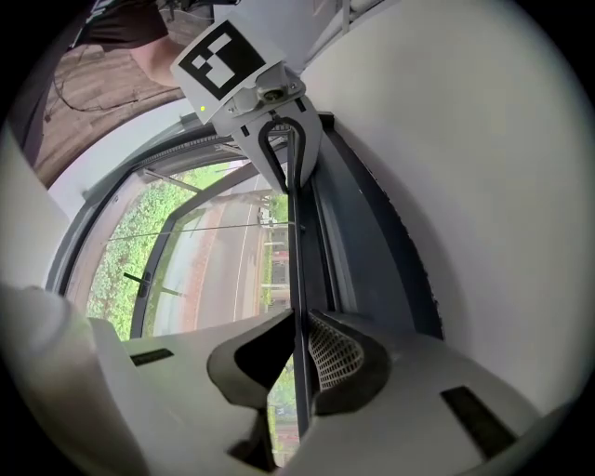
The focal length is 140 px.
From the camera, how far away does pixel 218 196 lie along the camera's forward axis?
1.746 ft

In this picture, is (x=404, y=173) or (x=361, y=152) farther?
(x=361, y=152)

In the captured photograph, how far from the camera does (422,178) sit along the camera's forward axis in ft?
0.37

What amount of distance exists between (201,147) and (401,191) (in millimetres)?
575

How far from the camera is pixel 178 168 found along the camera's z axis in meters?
0.42

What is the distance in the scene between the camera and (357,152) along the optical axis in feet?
0.83

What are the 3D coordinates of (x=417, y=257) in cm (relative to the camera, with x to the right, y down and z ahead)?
(12.6, 1.8, 12.4)

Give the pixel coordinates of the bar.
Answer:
(299, 260)

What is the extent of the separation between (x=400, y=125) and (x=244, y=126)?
18.3 centimetres

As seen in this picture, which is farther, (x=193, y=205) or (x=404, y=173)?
(x=193, y=205)

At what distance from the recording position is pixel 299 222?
0.15m

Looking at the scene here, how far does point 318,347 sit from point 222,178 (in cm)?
60.3

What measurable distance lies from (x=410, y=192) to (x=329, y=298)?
0.15 metres

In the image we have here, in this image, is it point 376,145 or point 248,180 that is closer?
point 376,145

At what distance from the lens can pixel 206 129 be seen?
0.34 metres

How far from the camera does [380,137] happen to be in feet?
0.55

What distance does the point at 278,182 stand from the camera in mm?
164

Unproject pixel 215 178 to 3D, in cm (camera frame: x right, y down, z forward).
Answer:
(-34.6, -25.2, 49.2)
